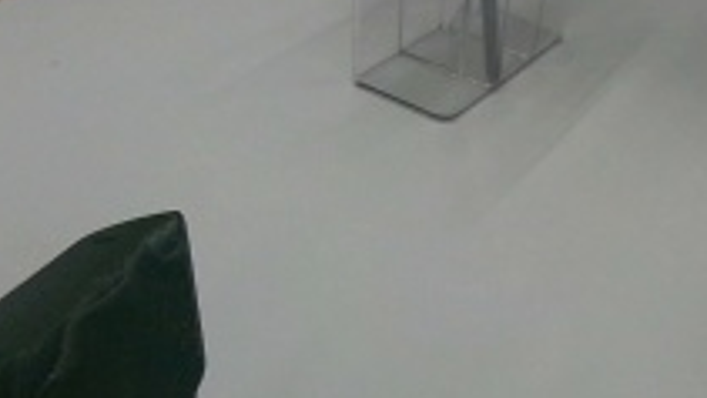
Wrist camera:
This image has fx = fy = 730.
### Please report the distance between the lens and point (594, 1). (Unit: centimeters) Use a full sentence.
Point (594, 1) is at a depth of 46.8 centimeters.

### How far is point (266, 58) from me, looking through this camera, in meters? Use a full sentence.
The z-distance from the camera to point (266, 58) is 0.394 meters.

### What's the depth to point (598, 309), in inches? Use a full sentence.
The camera sees point (598, 309) at a depth of 9.9 inches.

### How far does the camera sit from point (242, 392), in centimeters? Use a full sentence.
The camera sees point (242, 392) at a depth of 22.4 centimeters.

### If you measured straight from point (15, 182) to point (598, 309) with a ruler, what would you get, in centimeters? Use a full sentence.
The 3D distance between point (15, 182) and point (598, 309) comes to 23.0 centimeters.

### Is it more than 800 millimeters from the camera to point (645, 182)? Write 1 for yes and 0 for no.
0

